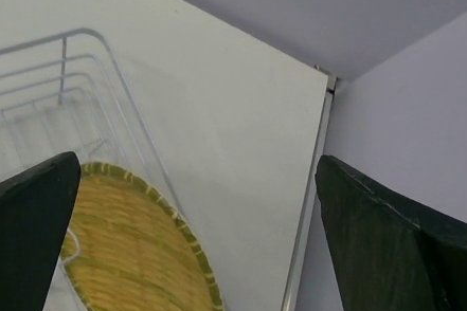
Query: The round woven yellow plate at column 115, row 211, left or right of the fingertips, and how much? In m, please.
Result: That's 0.065 m to the left.
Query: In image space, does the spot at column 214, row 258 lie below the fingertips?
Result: Yes.
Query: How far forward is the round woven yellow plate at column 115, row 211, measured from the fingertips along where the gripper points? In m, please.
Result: 0.058 m more.
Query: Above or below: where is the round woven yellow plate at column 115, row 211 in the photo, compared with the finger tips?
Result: The round woven yellow plate at column 115, row 211 appears below the finger tips in the photo.
